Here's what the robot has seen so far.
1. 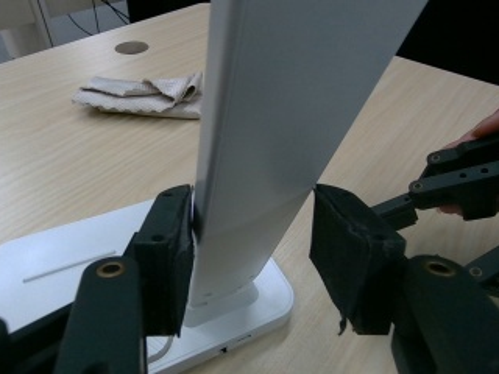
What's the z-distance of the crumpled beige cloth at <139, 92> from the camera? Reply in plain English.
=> It's about 345 mm away.
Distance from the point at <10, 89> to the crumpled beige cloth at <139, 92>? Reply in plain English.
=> Around 178 mm.
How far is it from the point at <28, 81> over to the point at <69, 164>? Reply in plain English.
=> My estimate is 188 mm.
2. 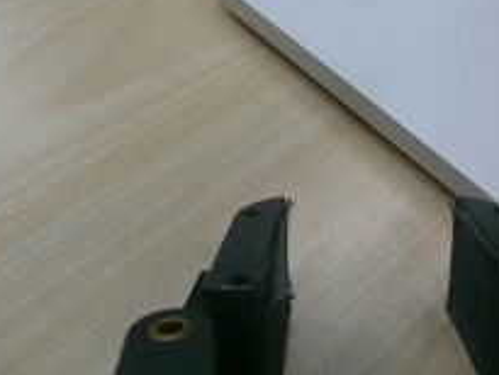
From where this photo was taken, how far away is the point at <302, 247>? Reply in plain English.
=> Depth: 121 mm.
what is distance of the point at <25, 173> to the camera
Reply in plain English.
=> I'd estimate 137 mm.
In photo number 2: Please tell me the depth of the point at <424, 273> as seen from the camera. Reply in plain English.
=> About 115 mm from the camera.
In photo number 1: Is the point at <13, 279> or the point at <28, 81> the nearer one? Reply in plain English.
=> The point at <13, 279> is nearer.
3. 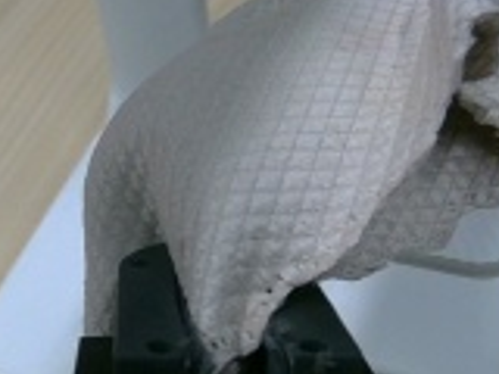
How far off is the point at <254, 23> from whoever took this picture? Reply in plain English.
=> The depth is 132 mm.
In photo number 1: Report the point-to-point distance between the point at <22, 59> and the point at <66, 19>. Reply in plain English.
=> About 2070 mm, straight-line.
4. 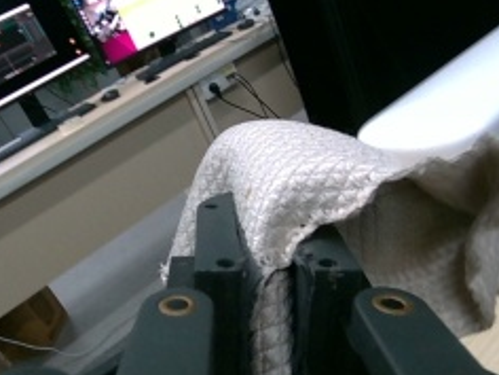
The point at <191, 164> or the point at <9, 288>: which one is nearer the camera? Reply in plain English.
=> The point at <9, 288>, I think.
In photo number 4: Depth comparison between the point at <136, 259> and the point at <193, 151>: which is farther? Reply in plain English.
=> The point at <136, 259>.
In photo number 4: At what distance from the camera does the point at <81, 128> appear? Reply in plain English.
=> 1563 mm or so.
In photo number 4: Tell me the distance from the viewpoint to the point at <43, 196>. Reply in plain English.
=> Close to 1515 mm.
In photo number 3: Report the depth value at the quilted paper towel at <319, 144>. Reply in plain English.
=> Roughly 97 mm.
